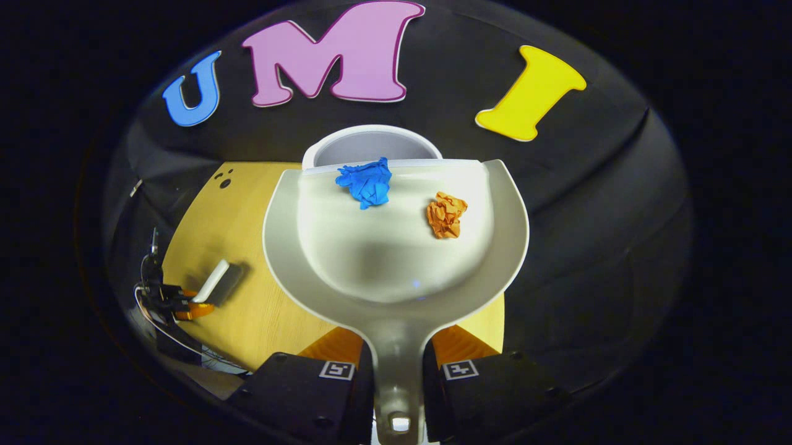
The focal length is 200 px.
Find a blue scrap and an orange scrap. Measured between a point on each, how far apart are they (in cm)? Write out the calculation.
Blue scrap: at (367, 178), depth: about 16.8 cm
Orange scrap: at (443, 211), depth: about 16.1 cm
Difference across the image: about 7.3 cm
Depth difference = 16.8 - 16.1 = 0.7 cm
Total distance = sqrt(difference across the image^2 + depth difference^2) = sqrt(7.3^2 + 0.7^2) = 7.3 cm
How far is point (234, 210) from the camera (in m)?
0.471
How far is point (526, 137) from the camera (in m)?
0.324
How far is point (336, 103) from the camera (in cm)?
32.8
